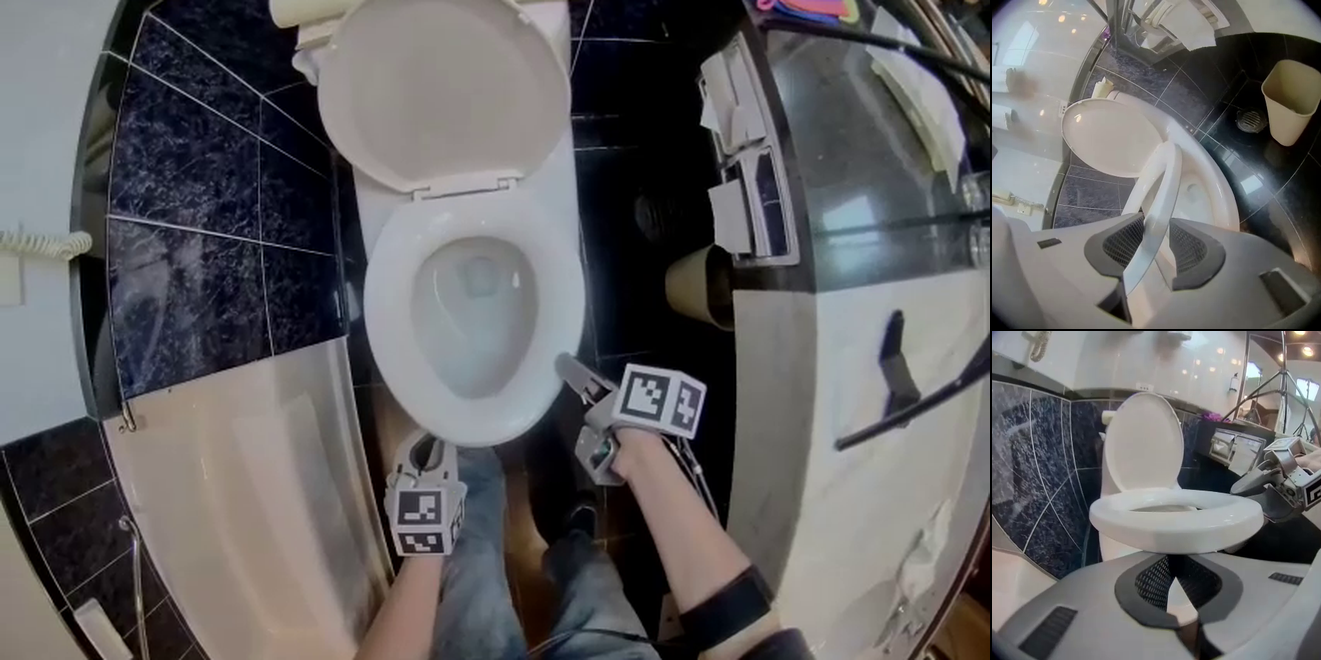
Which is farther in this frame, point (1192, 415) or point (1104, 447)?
point (1192, 415)

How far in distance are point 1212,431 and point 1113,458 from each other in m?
0.57

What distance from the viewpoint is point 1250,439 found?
0.32m

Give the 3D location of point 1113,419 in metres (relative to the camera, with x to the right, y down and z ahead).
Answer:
(-0.180, -0.297, 0.365)

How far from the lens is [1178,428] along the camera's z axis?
441mm

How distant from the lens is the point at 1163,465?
19.67 inches

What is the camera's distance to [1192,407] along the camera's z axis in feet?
1.84

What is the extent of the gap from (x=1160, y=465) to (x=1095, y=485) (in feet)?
1.69

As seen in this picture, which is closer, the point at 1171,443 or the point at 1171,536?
the point at 1171,536

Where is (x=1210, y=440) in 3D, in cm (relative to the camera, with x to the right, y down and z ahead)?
(32.5, -34.6, 56.5)

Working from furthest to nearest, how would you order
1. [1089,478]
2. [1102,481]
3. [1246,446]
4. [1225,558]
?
1. [1089,478]
2. [1102,481]
3. [1246,446]
4. [1225,558]

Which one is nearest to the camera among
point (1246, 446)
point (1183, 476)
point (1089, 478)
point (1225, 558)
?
point (1225, 558)

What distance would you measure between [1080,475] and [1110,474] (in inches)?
15.17

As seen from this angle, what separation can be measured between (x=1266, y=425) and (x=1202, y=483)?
2.665 feet

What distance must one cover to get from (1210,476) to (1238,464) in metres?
0.56

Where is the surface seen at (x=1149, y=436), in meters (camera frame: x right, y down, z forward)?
(-0.039, -0.256, 0.439)

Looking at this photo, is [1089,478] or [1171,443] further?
[1089,478]

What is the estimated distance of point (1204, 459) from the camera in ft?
2.70

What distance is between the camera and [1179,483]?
89.8 cm

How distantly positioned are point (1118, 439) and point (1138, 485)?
8.75 inches

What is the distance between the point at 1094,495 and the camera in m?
0.77

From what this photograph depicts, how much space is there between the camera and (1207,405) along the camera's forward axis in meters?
0.56

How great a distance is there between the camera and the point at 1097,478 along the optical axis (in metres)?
0.71
